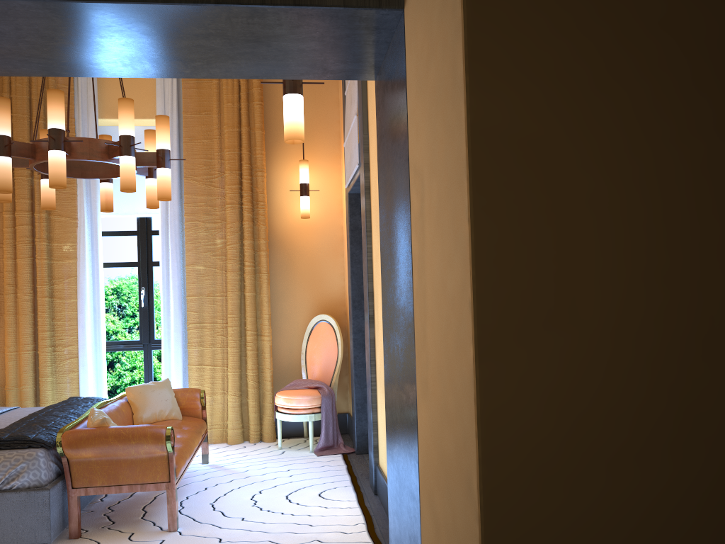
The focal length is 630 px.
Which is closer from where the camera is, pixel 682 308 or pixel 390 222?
pixel 682 308

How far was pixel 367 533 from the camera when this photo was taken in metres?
3.43

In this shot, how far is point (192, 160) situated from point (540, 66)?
16.1ft

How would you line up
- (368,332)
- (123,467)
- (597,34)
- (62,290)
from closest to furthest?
(597,34), (123,467), (368,332), (62,290)

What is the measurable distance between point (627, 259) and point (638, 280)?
0.05 m

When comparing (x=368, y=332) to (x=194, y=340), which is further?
(x=194, y=340)

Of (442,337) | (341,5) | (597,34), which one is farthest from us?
(341,5)

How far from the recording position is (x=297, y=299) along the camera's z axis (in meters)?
5.95

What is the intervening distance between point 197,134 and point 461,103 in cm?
489

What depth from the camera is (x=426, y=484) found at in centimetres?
166

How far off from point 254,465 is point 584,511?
400 cm

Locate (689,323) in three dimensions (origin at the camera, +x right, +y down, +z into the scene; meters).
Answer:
(0.66, 0.08, 1.26)

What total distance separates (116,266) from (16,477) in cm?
298

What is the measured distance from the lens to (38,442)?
3459 mm

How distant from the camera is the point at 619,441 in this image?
4.07 feet

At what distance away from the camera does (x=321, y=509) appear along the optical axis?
12.6 feet

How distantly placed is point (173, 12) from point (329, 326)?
417 centimetres

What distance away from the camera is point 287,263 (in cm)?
594

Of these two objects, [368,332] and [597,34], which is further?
[368,332]

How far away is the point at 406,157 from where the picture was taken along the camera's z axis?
1791 mm

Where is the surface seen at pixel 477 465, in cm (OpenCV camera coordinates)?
(22, 35, 121)

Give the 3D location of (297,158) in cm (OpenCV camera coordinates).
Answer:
(-62, -121, 597)

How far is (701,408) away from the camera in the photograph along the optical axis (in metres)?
1.26
